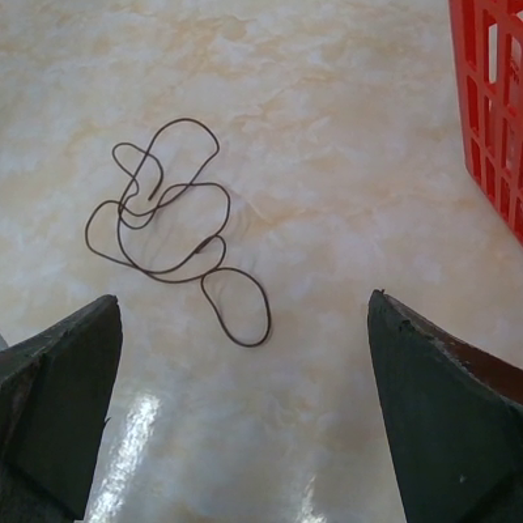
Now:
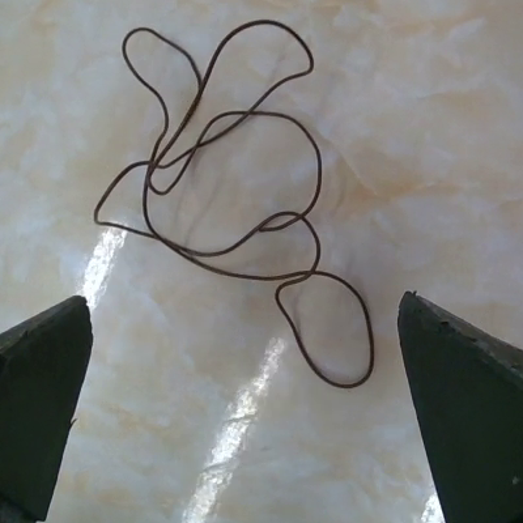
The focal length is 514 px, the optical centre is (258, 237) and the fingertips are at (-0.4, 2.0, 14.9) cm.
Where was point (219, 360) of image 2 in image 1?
[167, 341]
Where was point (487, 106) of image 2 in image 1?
[335, 163]
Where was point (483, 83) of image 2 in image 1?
[331, 150]
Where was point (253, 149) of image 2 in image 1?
[192, 206]
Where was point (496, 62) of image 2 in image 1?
[338, 138]
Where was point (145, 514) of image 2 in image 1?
[114, 462]
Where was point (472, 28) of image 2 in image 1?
[323, 122]
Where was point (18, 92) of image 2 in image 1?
[51, 192]
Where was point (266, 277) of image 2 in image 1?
[196, 277]
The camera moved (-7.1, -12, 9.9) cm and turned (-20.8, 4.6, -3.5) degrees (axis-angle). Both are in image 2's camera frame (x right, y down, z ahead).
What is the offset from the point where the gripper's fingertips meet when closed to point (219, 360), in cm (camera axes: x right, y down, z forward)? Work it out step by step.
In image 1: (167, 341)
Lens distortion: small
With the camera's turn undone = (167, 341) rotated by (20.8, -4.6, 3.5) degrees = (123, 145)
Parallax in y = 145 - 360 = -215 px
Pixels from centre = 145 - 237 = -92 px
Depth = (focal length × move down - pixels from centre × move ahead) / parallax = (514 × (-12) - (-92) × 9.9) / (-215) = (-6168 - (-910.8)) / (-215) = -5257.2 / (-215) = 24.5 cm
Right of the camera = (x - centre x) × depth / focal length = (219 - 258) × 24.5 / 514 = -1.9 cm
Down from the camera = (y - centre y) × depth / focal length = (360 - 237) × 24.5 / 514 = 5.9 cm
From the fingertips = (right, down, depth) - fingertips = (-1.9, 5.9, 24.5) - (-0.4, 2.0, 14.9) = (-1.5, 3.9, 9.6) cm
Between the fingers? no
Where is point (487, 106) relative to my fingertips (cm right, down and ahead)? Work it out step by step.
In image 1: (335, 163)
Lens distortion: small
With the camera's turn undone = (335, 163) rotated by (20.8, -4.6, 3.5) degrees = (311, -41)
Parallax in x = 311 - 487 = -176 px
Pixels from centre = 311 - 258 = 53 px
Depth = (focal length × move right - pixels from centre × move ahead) / parallax = (514 × (-7.1) - 53 × 9.9) / (-176) = (-3649.4 - 524.7) / (-176) = -4174.1 / (-176) = 23.7 cm
Right of the camera = (x - centre x) × depth / focal length = (487 - 258) × 23.7 / 514 = 10.6 cm
Down from the camera = (y - centre y) × depth / focal length = (106 - 237) × 23.7 / 514 = -6.0 cm
From the fingertips = (right, down, depth) - fingertips = (10.6, -6.0, 23.7) - (-0.4, 2.0, 14.9) = (11.0, -8.0, 8.8) cm
Between the fingers? no
